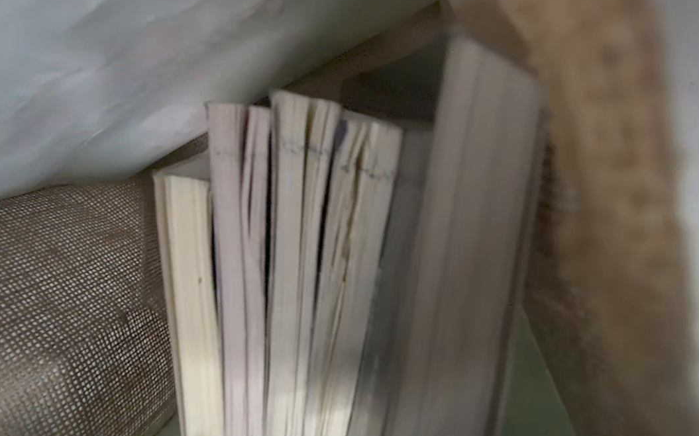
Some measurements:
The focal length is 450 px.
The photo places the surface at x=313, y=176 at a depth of 9.8 centimeters.
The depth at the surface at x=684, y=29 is 21.7 centimeters.
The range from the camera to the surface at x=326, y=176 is 9.7 centimeters.
